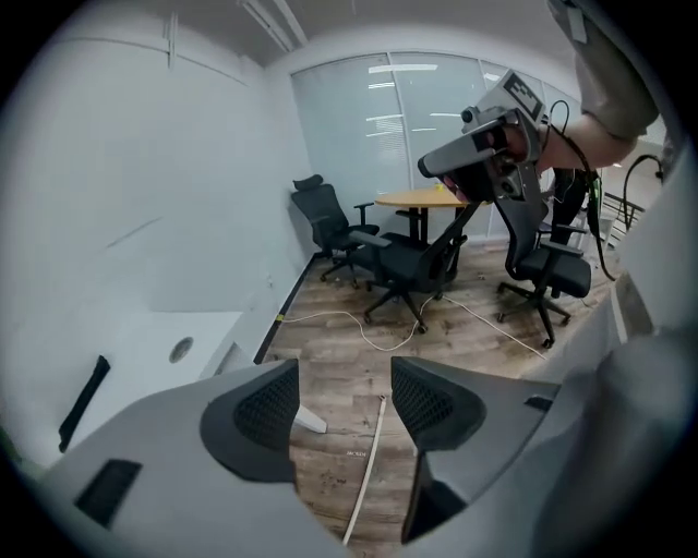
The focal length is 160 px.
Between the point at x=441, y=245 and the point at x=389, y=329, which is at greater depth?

point at x=389, y=329

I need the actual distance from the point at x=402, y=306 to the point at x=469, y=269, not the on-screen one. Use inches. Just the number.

35.0

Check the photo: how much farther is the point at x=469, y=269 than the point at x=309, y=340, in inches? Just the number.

11.9

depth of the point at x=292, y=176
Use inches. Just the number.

66.5

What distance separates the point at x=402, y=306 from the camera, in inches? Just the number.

48.4

